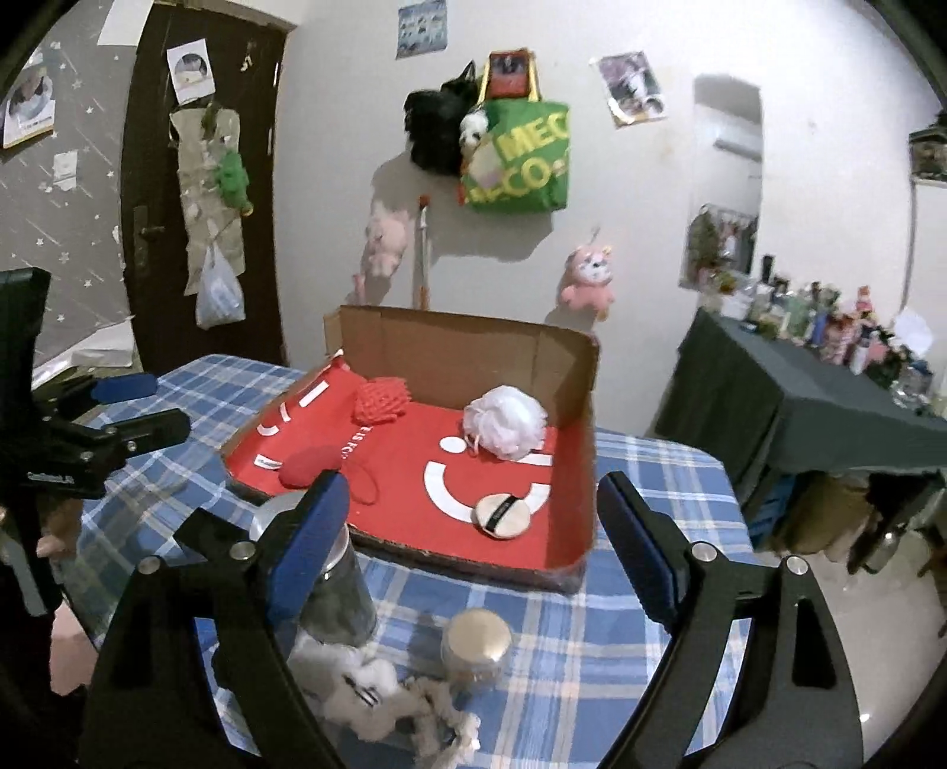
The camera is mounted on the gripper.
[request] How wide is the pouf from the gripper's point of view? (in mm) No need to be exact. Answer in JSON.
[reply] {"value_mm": 105}
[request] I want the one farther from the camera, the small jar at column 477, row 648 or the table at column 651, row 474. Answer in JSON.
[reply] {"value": "table"}
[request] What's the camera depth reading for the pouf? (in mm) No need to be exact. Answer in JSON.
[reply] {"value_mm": 407}
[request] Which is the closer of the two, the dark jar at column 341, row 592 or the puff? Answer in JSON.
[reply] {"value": "dark jar"}
